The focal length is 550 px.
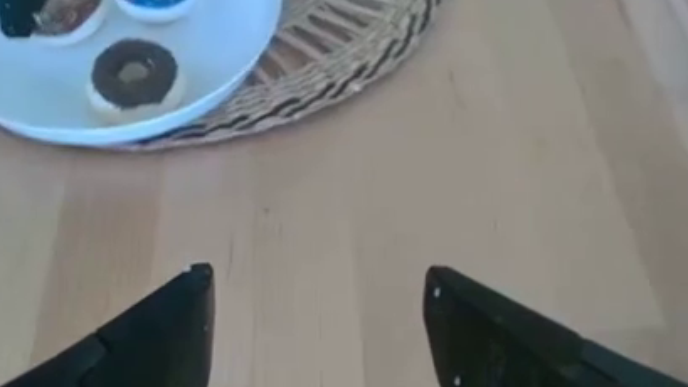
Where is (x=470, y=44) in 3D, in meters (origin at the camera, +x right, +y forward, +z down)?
(0.076, 0.353, -0.092)

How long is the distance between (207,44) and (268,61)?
0.036 m

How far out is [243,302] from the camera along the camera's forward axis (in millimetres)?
244

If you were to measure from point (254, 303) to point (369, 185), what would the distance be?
3.41 inches

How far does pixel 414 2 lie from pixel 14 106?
0.807 ft

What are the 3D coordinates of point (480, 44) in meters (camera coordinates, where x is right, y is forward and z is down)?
(0.082, 0.354, -0.092)

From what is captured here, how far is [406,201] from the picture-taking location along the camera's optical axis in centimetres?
28.5

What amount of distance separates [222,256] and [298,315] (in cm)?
4.6

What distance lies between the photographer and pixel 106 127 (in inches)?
10.16

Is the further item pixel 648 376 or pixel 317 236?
pixel 317 236

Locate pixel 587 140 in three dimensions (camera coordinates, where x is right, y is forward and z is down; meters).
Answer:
(0.134, 0.323, -0.029)

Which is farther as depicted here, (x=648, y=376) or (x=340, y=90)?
(x=340, y=90)

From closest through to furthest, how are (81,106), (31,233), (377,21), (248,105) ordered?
(31,233)
(81,106)
(248,105)
(377,21)

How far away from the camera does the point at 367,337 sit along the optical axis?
244mm

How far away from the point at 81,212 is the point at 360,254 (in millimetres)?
138

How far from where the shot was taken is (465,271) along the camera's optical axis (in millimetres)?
269

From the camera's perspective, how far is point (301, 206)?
0.275 metres

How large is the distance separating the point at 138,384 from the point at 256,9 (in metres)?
0.284

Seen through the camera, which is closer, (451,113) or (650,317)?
(650,317)

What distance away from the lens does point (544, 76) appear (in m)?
0.346

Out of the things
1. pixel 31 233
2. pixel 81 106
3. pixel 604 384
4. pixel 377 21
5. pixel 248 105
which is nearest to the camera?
pixel 604 384

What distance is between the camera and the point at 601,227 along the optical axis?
0.293 meters

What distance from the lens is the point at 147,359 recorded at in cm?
6.5
